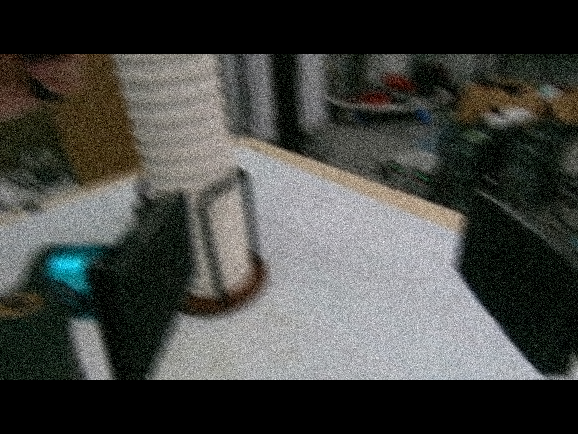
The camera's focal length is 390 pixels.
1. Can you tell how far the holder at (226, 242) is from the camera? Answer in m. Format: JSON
{"result_m": 0.353}
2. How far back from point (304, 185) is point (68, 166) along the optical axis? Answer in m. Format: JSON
{"result_m": 1.532}
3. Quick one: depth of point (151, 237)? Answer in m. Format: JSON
{"result_m": 0.081}
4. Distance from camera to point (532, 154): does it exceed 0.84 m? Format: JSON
{"result": true}
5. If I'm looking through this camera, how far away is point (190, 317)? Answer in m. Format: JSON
{"result_m": 0.369}
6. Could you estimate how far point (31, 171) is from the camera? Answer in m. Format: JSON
{"result_m": 2.051}
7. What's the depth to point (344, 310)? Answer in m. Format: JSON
{"result_m": 0.359}
